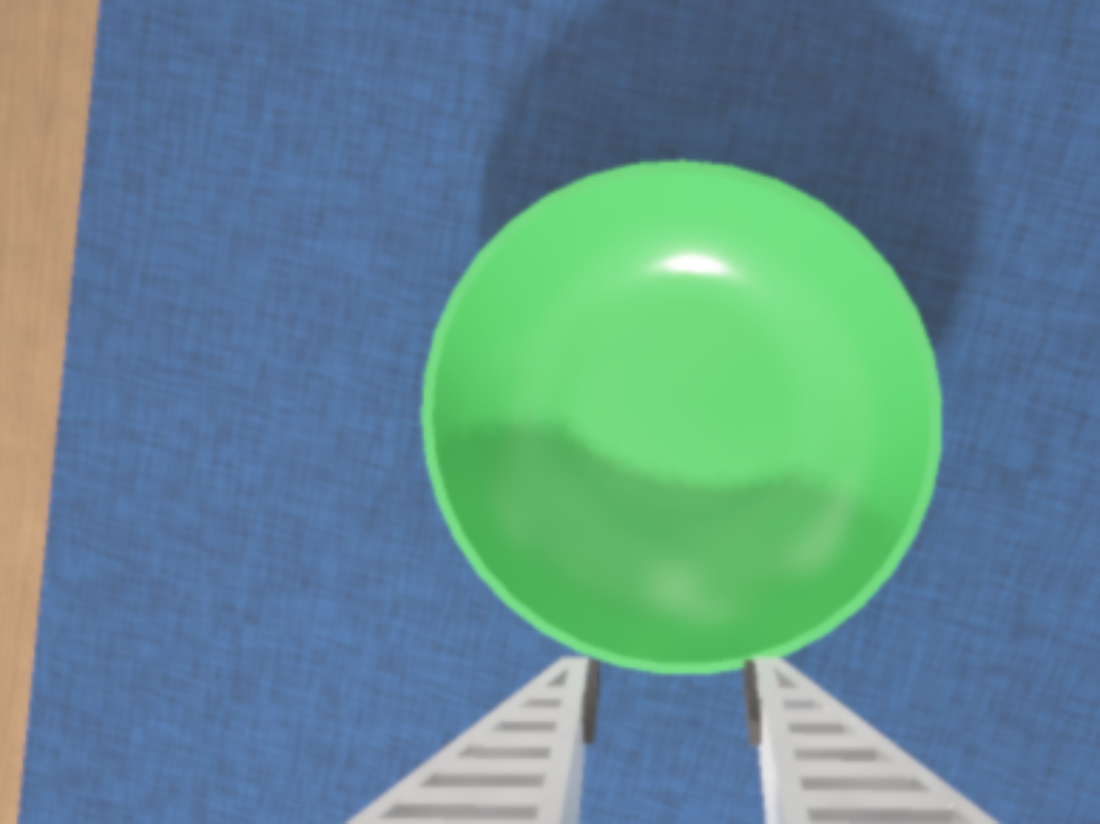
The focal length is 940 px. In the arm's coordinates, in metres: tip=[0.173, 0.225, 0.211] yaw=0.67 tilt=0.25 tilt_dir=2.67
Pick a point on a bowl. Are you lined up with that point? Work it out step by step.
Bowl: pixel (680, 416)
Going straight down, the gripper lands at: (719, 465)
Error right in the image ≈ -0.012 m
Error up in the image ≈ 0.016 m
Image right, in the arm's axes = (cos(yaw), sin(yaw)) = (cos(0.67), sin(0.67)) = (0.784, 0.621)
Image up, in the arm's axes = (-sin(yaw), cos(yaw)) = (-0.621, 0.784)
Move = error right × image right + error up × image up = -0.012 × (0.784, 0.621) + 0.016 × (-0.621, 0.784) = (-0.019, 0.005) m
Goal = tip + move = (0.173, 0.225) + (-0.019, 0.005) = (0.154, 0.230) m
Length of the move = √((-0.019)² + 0.005²) = 0.01965 m
Lined up (within 0.02 m)? 0.01965 < 0.02, so yes
